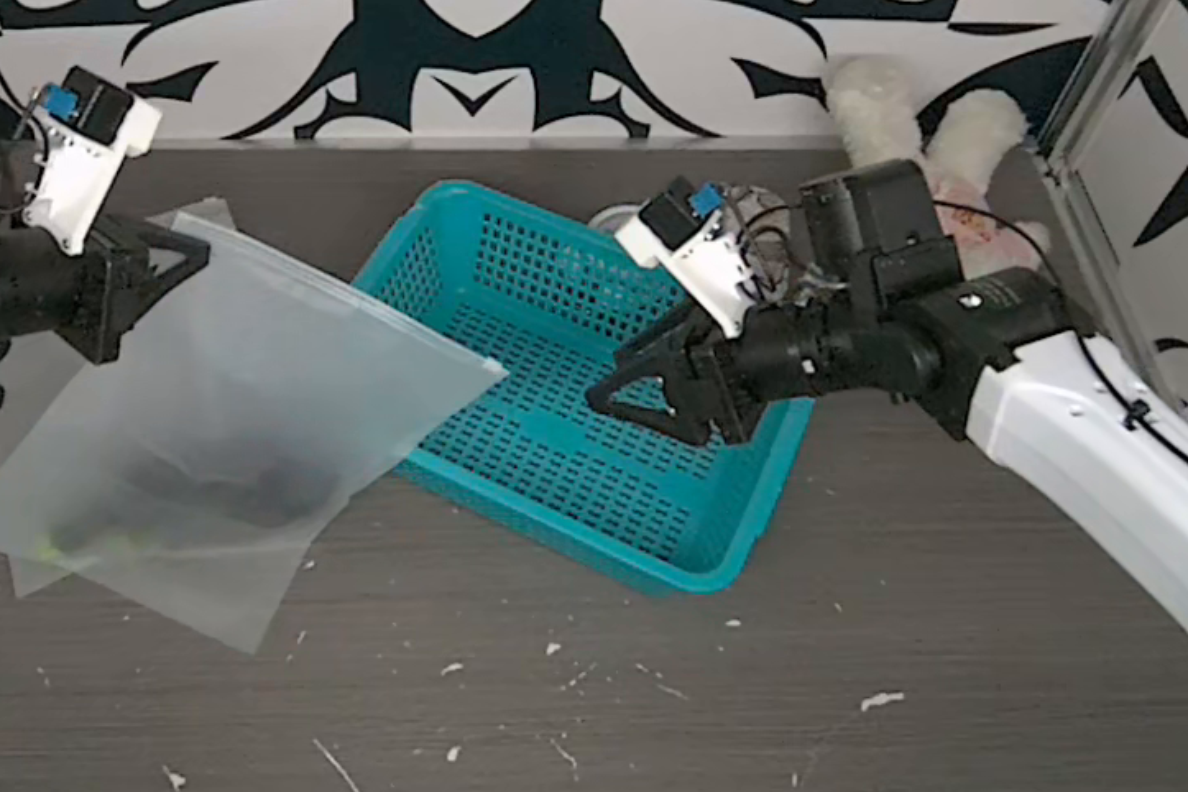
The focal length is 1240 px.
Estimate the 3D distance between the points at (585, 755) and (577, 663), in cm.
6.4
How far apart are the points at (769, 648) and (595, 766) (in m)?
0.16
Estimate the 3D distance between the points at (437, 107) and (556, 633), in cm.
54.0
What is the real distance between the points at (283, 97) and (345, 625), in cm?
53.6
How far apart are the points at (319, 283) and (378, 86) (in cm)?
47.7
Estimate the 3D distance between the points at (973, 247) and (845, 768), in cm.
43.0
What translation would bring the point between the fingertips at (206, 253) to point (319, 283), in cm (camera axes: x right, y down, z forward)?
6.5, 1.8, 3.3
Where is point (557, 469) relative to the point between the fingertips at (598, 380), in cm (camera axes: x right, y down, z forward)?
-0.3, 8.9, 20.8
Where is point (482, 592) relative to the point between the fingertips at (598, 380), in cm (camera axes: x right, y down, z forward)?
-6.7, 17.1, 14.2
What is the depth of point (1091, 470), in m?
0.53
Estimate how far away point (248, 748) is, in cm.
87.0
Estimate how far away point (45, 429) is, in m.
0.82
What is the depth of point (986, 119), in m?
1.14
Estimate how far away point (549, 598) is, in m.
0.93
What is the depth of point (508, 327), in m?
1.08
